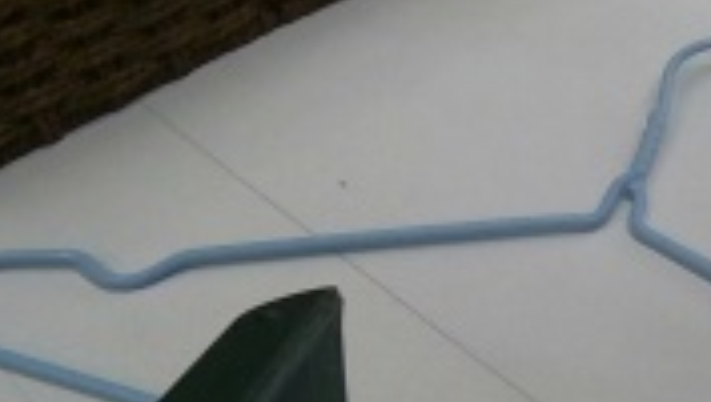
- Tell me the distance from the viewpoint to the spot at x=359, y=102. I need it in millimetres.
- about 335 millimetres
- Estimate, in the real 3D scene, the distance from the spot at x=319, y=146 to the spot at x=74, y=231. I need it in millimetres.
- about 84 millimetres
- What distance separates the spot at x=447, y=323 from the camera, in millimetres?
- about 244 millimetres
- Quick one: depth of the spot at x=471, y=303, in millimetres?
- about 248 millimetres
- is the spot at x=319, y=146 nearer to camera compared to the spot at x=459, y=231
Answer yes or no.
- no
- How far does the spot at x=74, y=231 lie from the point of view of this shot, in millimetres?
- about 311 millimetres
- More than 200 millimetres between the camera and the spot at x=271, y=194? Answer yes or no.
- yes
